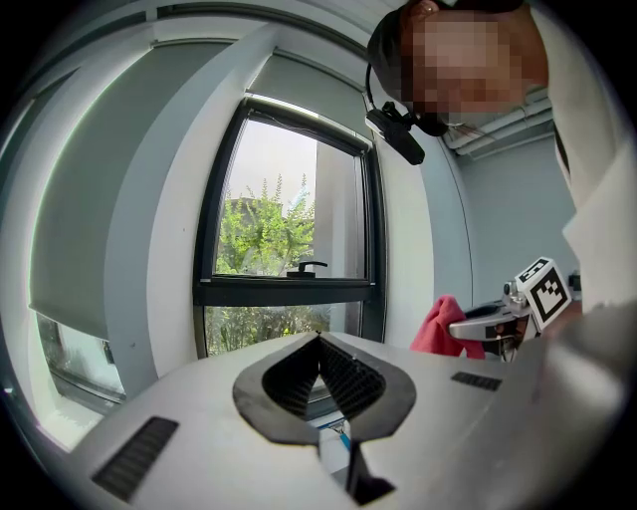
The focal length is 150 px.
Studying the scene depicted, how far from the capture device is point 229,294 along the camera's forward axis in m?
0.43

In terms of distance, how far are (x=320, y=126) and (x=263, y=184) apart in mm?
424

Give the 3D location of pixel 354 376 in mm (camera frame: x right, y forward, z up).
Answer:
(21, 67, -64)

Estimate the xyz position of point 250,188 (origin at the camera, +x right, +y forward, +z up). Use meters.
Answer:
(-0.275, 0.563, 0.287)

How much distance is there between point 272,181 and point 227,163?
0.702ft

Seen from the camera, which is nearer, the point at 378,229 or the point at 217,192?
the point at 217,192

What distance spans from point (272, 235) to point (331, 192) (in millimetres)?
406

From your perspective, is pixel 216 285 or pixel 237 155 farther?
pixel 237 155

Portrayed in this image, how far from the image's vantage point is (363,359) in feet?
0.22

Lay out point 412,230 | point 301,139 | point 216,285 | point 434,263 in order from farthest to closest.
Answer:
point 301,139 > point 412,230 > point 434,263 > point 216,285

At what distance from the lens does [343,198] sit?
2.654ft

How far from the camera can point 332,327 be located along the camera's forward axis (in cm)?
72.2

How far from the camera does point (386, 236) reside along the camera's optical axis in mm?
687

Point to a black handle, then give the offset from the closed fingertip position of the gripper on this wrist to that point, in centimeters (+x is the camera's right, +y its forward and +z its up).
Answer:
(302, 268), offset (-6.4, 47.3, 1.1)

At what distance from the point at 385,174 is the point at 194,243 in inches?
34.96

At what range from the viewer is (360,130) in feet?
2.23

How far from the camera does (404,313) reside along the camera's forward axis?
571mm

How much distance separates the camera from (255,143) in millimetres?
569
